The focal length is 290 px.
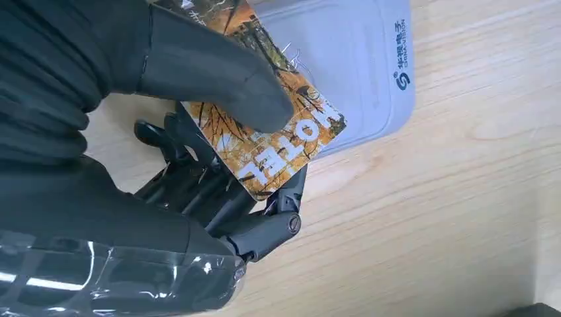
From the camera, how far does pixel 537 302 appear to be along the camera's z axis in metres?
0.282
